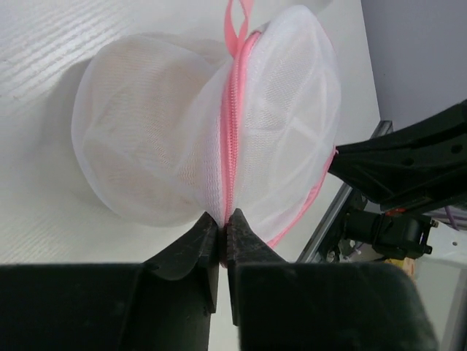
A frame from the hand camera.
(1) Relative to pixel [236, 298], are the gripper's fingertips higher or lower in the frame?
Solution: Higher
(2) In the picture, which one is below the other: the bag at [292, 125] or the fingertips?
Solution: The fingertips
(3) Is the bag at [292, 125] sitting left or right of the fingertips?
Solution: Right
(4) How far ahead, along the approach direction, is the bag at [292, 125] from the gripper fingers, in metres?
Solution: Approximately 0.051m
